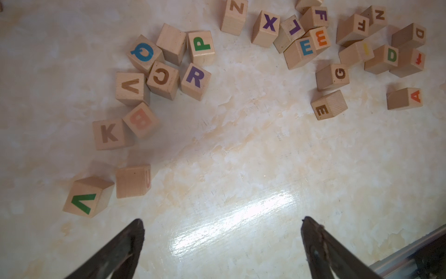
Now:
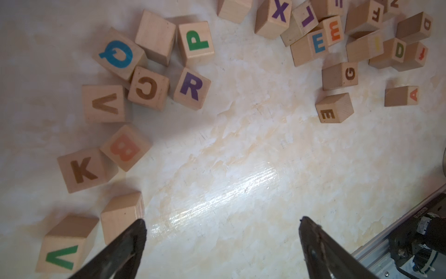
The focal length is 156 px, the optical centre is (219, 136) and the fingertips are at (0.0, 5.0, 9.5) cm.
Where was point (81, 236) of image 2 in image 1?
[99, 187]
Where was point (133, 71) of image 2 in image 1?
[153, 64]
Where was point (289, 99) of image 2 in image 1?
[284, 97]
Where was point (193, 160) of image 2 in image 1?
[195, 142]
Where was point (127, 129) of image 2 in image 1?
[144, 106]
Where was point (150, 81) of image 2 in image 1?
[164, 72]
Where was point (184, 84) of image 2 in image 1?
[189, 75]
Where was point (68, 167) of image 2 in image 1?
[98, 130]
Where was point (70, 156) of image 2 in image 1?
[101, 122]
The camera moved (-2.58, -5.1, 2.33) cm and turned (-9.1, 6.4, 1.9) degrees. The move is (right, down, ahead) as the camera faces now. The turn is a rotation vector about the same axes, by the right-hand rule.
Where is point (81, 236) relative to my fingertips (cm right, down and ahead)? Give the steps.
In image 1: (99, 187)
Lens distortion: small
Without the rotation = (99, 187) rotated by (9.1, -6.4, -1.9) degrees = (76, 169)
Disparity in y = 169 - 236 = -67 px
Pixels from centre = 169 - 136 = 33 px
Depth = (focal length * move down - pixels from centre * move ahead) / disparity = (156 * (-5.1) - 33 * 2.33) / (-67) = (-795.6 - 76.89) / (-67) = -872.49 / (-67) = 13.0 cm
Right of the camera ≈ -11.5 cm
Down from the camera ≈ 7.8 cm
From the fingertips = (right, down, depth) - fingertips = (-11.5, 7.8, 13.0) - (0.0, 5.0, 9.5) = (-11.5, 2.8, 3.5) cm
If I closed now, would that point be between the fingertips? no
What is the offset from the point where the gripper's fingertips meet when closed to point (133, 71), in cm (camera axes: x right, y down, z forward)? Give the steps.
In image 1: (153, 64)
Lens distortion: small
Without the rotation = (153, 64) rotated by (9.1, -6.4, -1.9) degrees = (120, 29)
Disparity in y = 29 - 71 = -42 px
Pixels from centre = 29 - 136 = -107 px
Depth = (focal length * move down - pixels from centre * move ahead) / disparity = (156 * (-5.1) - (-107) * 2.33) / (-42) = (-795.6 - (-249.31)) / (-42) = -546.29 / (-42) = 13.0 cm
Right of the camera ≈ -7.2 cm
Down from the camera ≈ -5.1 cm
From the fingertips = (right, down, depth) - fingertips = (-7.2, -5.1, 13.0) - (0.0, 5.0, 9.5) = (-7.2, -10.1, 3.5) cm
If I closed now, would that point be between the fingertips? no
